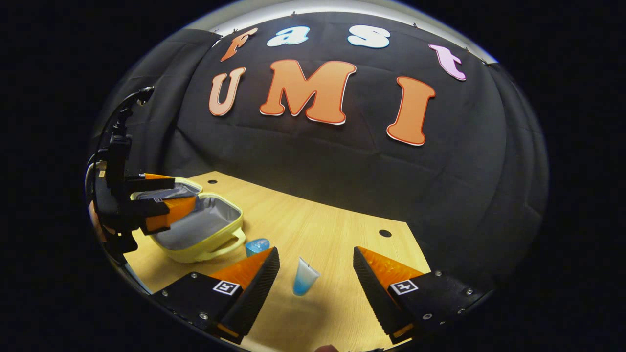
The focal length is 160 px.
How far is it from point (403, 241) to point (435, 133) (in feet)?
1.550

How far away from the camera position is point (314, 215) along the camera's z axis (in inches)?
23.31

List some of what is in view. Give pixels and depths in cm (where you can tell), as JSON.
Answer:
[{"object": "table", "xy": [333, 230], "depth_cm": 51.8}, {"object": "tube", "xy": [304, 277]}, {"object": "blue bottle", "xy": [257, 246]}]

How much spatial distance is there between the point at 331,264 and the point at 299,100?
2.064 feet

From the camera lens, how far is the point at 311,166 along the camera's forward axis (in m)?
0.633

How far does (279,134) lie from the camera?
0.610 m

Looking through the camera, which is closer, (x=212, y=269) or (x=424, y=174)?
(x=212, y=269)

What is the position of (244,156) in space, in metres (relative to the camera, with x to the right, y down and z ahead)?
(-0.346, -0.130, 0.703)

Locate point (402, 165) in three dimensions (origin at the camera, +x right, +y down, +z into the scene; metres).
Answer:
(0.323, -0.063, 0.524)

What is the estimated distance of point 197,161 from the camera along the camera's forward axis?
31.50 inches

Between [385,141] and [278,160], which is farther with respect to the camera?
[278,160]

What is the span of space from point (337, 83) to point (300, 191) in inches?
20.82

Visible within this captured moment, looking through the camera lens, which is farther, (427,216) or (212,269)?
(427,216)

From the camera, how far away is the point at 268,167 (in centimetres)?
69.3

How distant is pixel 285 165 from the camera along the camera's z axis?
2.171ft

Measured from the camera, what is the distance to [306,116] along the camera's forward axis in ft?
1.807

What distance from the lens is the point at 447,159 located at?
0.450 m

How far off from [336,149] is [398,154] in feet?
0.765
